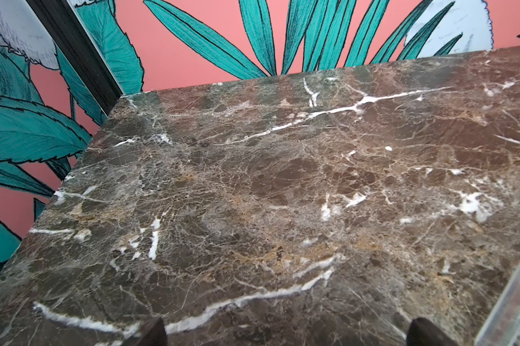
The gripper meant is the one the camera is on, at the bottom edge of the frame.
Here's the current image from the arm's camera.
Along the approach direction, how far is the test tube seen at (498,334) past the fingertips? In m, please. 0.027 m
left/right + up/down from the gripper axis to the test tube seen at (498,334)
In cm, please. right: 12.2 cm, down: 4.3 cm
